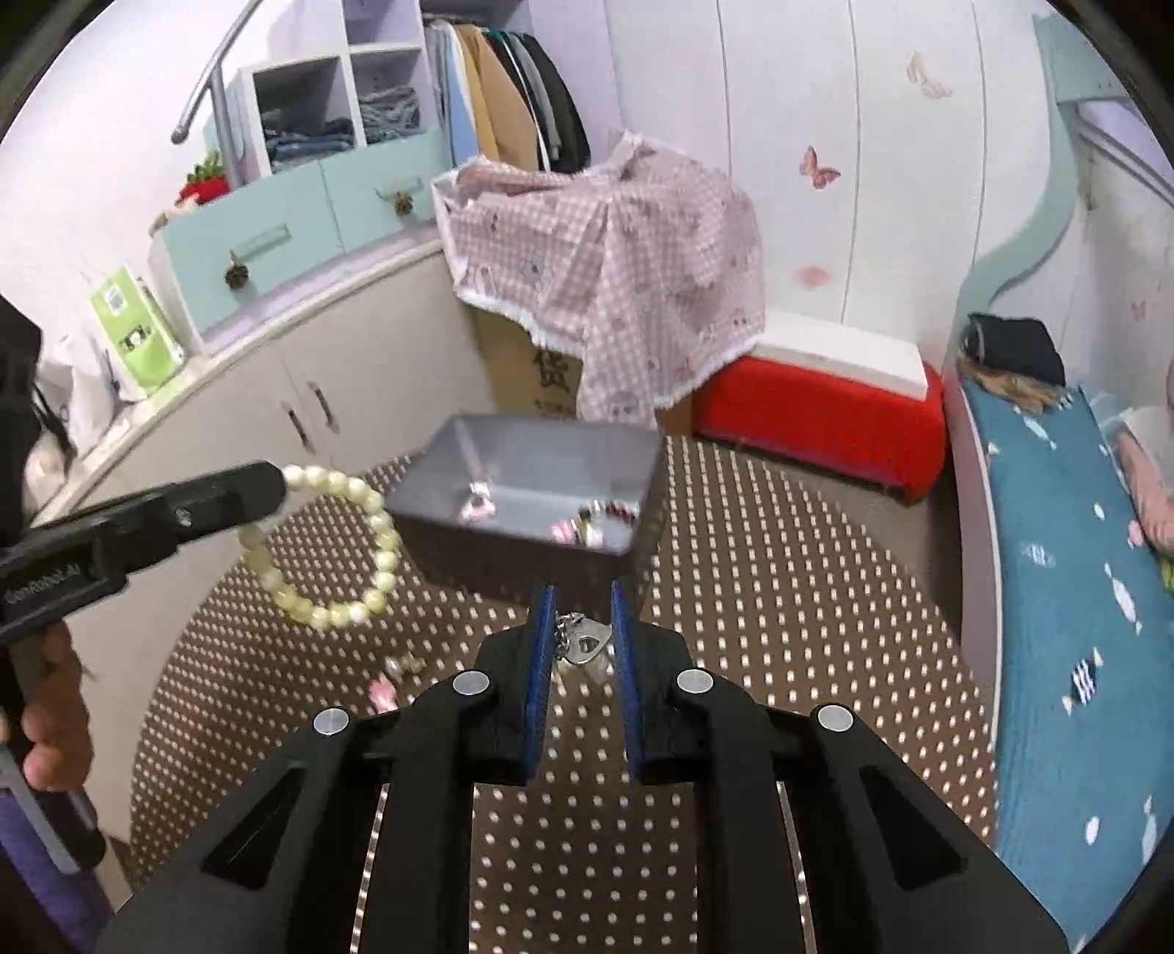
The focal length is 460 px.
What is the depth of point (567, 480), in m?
0.32
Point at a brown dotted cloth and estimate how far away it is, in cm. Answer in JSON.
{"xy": [784, 597], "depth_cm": 24.0}
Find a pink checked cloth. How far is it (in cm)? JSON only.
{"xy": [629, 266], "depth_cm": 76.5}
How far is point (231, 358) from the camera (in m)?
0.61
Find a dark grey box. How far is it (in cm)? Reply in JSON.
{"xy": [540, 468], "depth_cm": 31.7}
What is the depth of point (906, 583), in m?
0.23
